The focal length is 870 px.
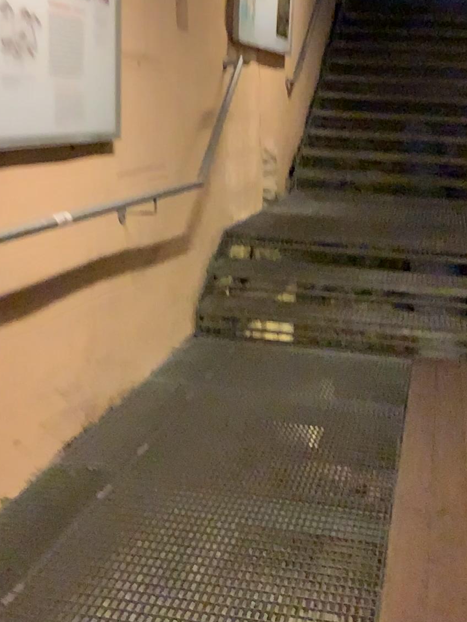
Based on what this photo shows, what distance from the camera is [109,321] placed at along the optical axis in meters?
3.69

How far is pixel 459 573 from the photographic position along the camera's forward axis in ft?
8.14

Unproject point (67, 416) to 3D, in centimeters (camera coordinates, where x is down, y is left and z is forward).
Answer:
(40, 62, 333)

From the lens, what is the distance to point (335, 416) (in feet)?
12.1

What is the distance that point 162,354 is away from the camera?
14.2 ft

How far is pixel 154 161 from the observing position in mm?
4083

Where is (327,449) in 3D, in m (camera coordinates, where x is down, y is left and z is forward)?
(0.53, -0.36, 3.34)

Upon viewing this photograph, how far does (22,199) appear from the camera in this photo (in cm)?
285

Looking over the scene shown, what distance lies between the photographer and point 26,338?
9.80 feet

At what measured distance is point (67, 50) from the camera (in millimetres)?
3087

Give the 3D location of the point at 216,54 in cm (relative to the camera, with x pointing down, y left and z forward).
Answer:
(-144, 10, 484)

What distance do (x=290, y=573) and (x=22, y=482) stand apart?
0.99m

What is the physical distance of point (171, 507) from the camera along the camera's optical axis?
2858 mm
